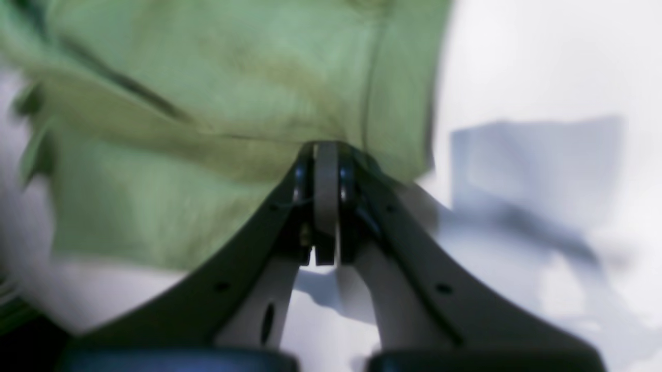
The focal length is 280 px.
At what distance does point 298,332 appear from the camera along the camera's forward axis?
6.10 inches

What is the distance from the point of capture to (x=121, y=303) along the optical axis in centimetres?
21.6

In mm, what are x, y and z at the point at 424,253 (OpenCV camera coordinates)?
(22, 16, 67)

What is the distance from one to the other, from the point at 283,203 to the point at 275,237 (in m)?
0.02

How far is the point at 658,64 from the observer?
0.08 meters

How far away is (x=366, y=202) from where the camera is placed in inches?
3.39

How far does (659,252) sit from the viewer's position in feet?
0.30

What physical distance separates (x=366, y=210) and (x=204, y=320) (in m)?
0.05

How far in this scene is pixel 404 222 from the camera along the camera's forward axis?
3.05 inches

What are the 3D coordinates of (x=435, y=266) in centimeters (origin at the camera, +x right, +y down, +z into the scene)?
(2.3, 1.8, 6.3)

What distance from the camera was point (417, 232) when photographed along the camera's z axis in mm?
74

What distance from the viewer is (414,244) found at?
0.230 feet

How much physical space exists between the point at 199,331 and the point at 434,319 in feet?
0.14

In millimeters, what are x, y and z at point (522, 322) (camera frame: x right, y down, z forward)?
(34, 24, 50)

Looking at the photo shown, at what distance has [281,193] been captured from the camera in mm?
90
